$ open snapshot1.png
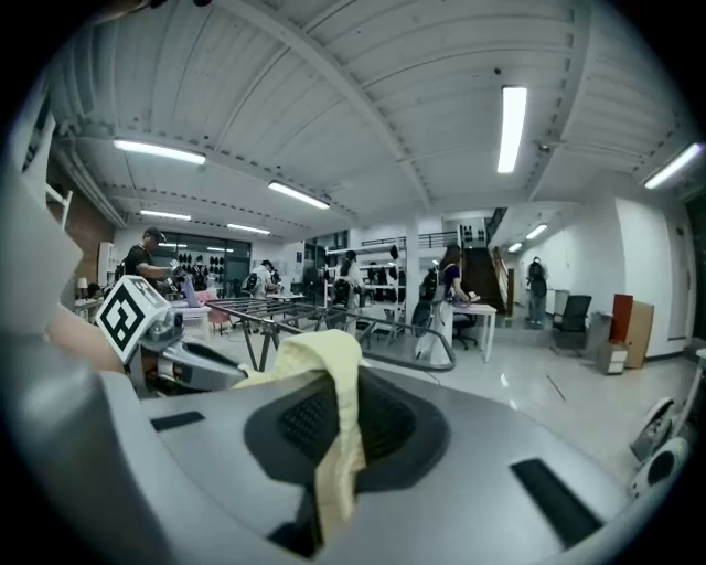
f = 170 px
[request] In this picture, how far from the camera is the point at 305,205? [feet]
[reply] 12.1 feet.
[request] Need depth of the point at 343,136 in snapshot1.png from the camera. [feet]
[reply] 5.4 feet.
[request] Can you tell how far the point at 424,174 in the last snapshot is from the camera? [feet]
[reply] 7.7 feet.
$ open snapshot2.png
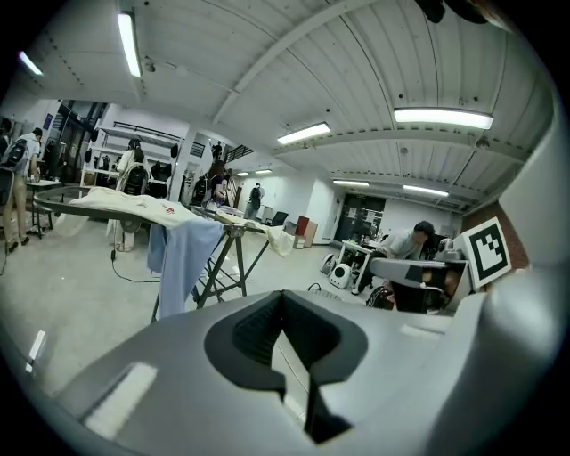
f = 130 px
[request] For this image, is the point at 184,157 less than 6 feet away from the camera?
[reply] No.
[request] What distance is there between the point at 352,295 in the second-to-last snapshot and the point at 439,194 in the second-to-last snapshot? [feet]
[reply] 8.8 feet.
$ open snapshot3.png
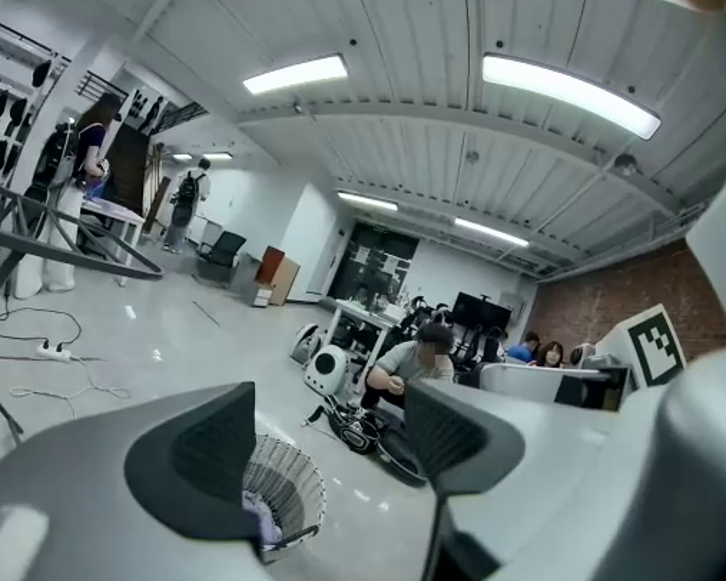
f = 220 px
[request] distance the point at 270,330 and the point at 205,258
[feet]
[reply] 6.1 feet.
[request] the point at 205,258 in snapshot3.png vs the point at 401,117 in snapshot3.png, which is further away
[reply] The point at 205,258 in snapshot3.png.
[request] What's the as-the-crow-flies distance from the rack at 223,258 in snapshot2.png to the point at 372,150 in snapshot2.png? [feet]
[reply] 11.6 feet.
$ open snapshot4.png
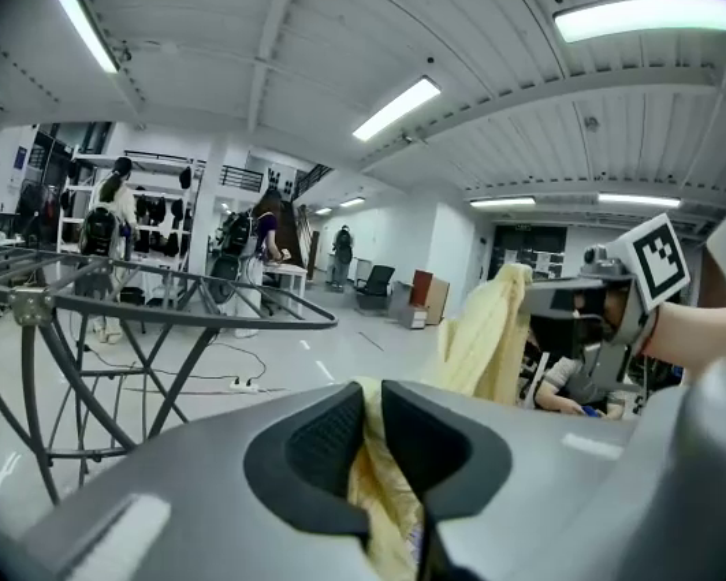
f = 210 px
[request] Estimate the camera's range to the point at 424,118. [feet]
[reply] 6.5 feet.
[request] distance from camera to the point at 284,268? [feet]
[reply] 8.2 feet.
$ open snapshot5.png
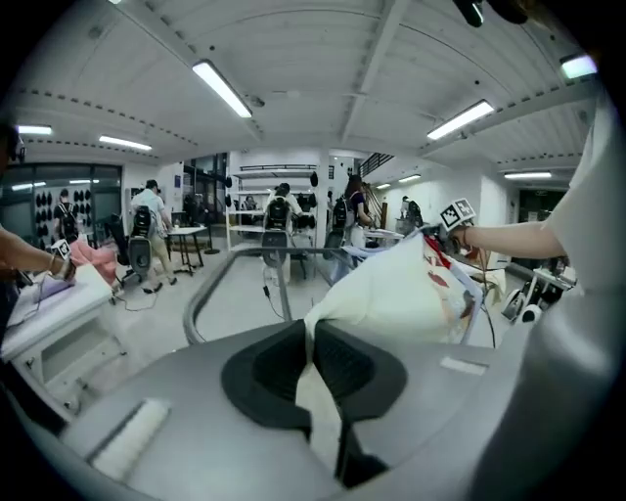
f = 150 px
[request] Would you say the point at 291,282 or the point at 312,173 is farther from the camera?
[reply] The point at 312,173.
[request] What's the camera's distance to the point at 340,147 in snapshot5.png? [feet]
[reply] 9.8 feet.
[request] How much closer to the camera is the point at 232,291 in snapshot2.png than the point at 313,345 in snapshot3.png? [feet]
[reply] 2.3 feet.
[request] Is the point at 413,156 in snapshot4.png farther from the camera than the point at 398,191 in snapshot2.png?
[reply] No.
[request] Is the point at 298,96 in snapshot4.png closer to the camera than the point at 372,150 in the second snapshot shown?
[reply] Yes.
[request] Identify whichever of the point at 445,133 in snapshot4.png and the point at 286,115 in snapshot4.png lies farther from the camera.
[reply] The point at 286,115 in snapshot4.png.
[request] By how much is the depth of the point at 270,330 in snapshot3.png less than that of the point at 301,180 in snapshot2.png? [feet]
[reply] 7.2 feet.
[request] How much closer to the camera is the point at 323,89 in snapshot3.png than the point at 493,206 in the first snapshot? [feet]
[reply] 2.1 feet.
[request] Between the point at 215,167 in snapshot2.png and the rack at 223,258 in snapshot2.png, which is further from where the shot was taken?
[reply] The point at 215,167 in snapshot2.png.
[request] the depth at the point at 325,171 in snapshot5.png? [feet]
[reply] 10.3 feet.
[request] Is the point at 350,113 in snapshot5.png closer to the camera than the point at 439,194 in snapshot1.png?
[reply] Yes.
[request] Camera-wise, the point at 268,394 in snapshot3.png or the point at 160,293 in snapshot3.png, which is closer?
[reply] The point at 268,394 in snapshot3.png.
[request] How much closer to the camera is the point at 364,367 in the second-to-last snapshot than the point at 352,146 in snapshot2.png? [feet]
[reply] 2.2 feet.
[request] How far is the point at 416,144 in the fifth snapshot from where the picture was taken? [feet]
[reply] 8.5 feet.
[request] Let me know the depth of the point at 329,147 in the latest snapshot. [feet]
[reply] 9.8 feet.
